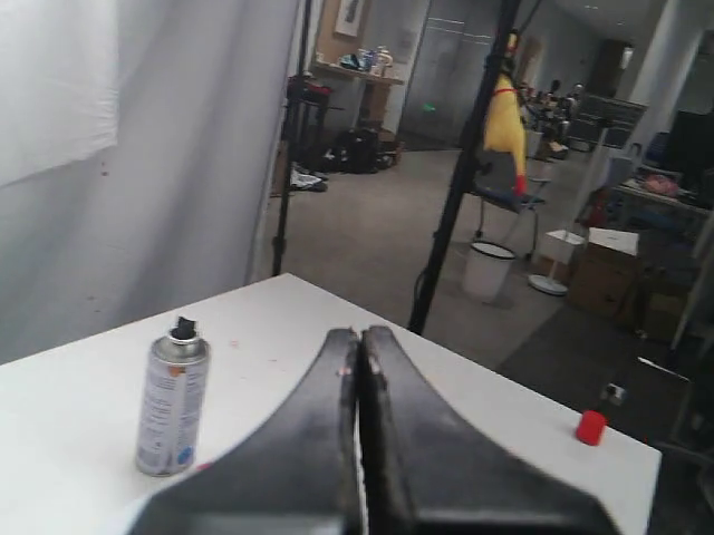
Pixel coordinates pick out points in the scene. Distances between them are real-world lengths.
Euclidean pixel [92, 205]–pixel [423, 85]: 442 centimeters
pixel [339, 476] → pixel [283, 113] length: 147 centimeters
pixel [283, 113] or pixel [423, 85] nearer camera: pixel [283, 113]
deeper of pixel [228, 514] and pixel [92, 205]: pixel [92, 205]
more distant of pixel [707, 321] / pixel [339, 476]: pixel [707, 321]
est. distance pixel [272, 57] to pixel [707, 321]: 313 centimeters
